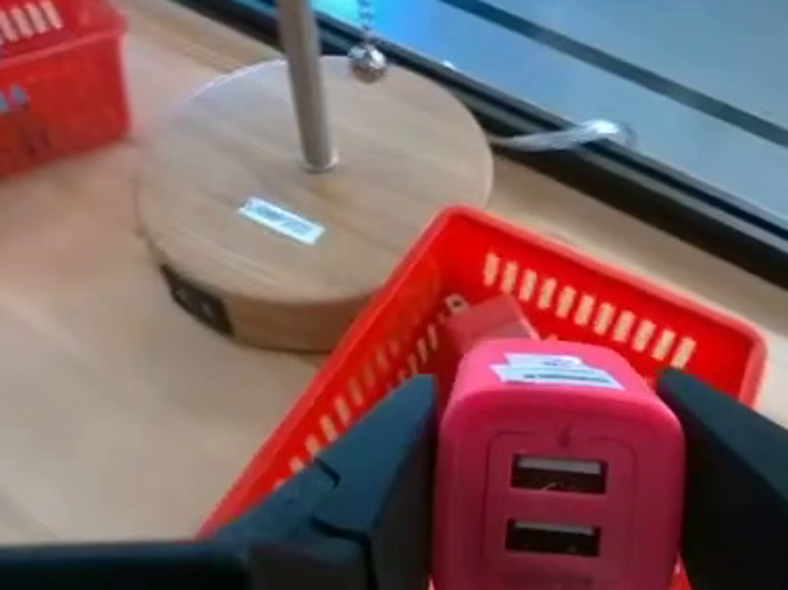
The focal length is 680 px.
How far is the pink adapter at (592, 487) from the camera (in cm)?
8.6
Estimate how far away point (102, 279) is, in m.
0.265
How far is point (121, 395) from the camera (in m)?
0.237
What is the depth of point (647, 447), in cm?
8.3
